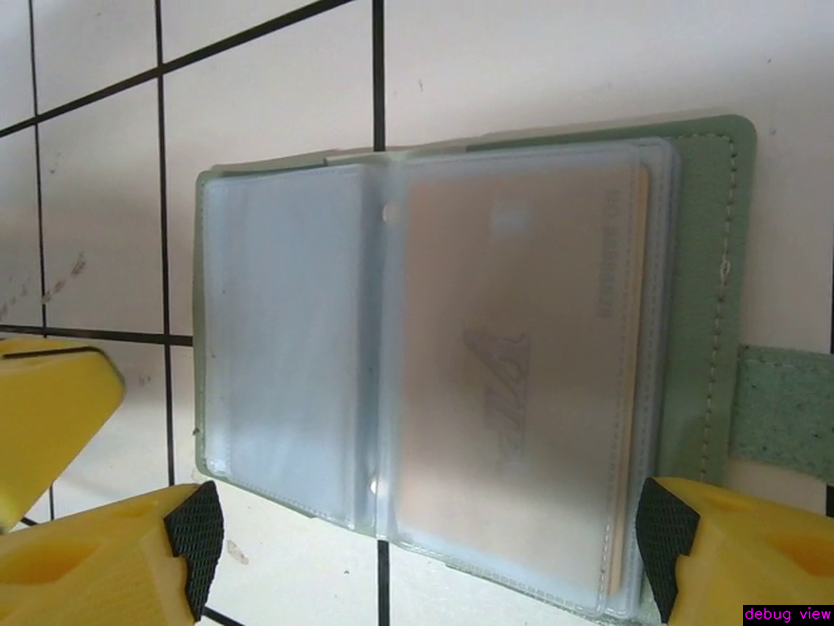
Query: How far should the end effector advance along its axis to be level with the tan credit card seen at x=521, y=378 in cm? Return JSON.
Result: {"result_cm": 2.8}
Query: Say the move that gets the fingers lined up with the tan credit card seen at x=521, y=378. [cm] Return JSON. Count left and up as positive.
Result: {"left_cm": -2.1, "up_cm": 1.0}
